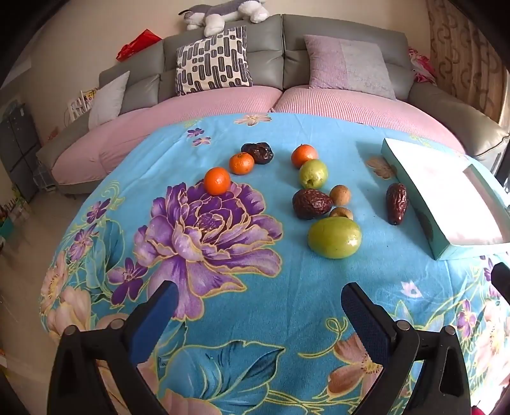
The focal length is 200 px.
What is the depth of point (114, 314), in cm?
15.7
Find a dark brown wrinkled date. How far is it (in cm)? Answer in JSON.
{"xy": [397, 200], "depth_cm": 18.0}
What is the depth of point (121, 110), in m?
1.036
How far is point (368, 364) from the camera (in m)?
0.098
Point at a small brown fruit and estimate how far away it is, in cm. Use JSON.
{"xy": [340, 193], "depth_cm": 20.6}
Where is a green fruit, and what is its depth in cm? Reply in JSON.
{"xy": [335, 237], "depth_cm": 15.8}
